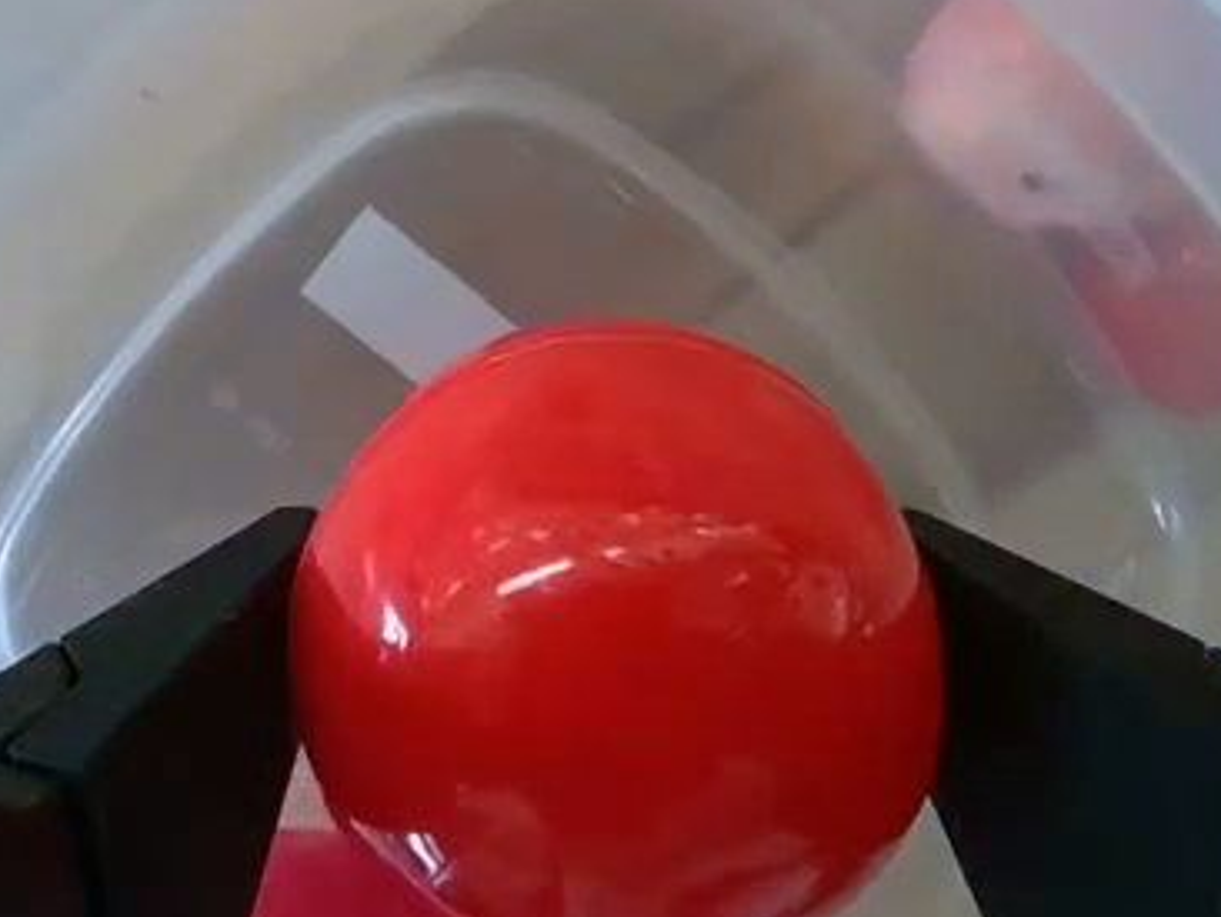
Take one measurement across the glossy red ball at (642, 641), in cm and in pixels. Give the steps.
Real size: about 4.9 cm
Edges: (295, 668), (934, 619)
Apparent size = sqrt((934 - 295)^2 + (668 - 619)^2) = 641 px
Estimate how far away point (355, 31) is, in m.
0.12
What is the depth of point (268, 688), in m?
0.09
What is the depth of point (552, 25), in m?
0.12
